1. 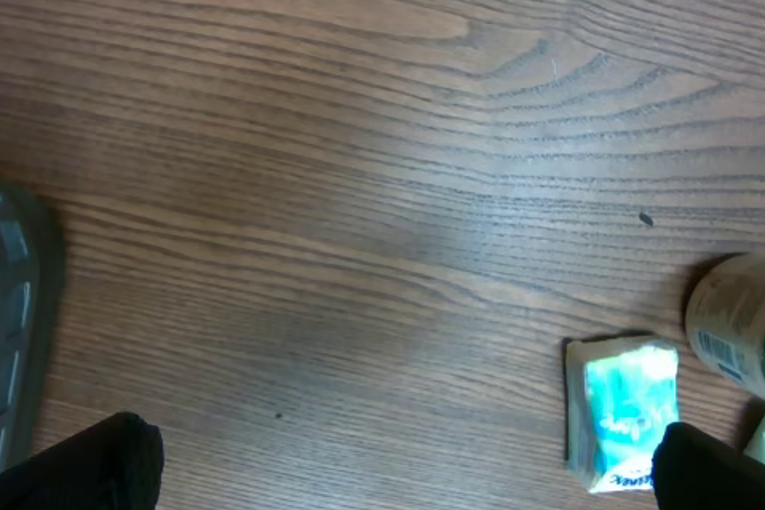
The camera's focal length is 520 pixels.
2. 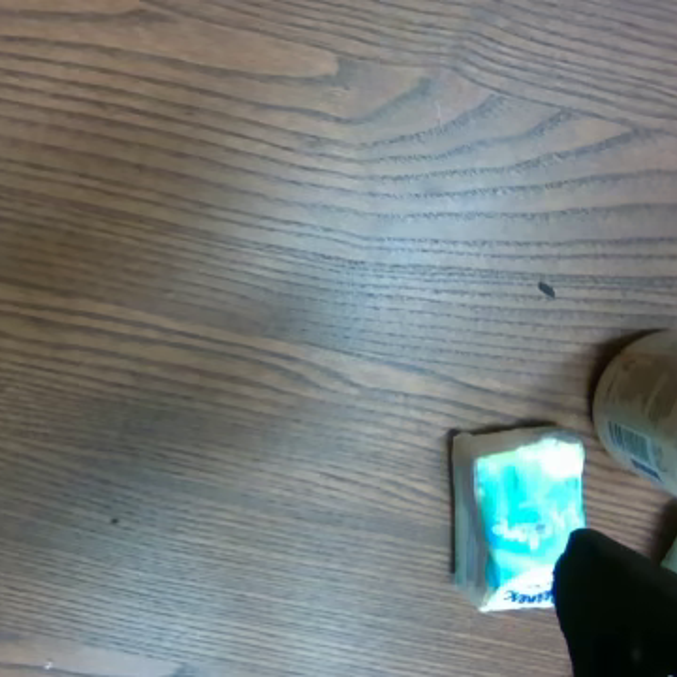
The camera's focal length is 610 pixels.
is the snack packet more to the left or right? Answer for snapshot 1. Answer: Right
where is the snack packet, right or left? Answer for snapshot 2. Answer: Right
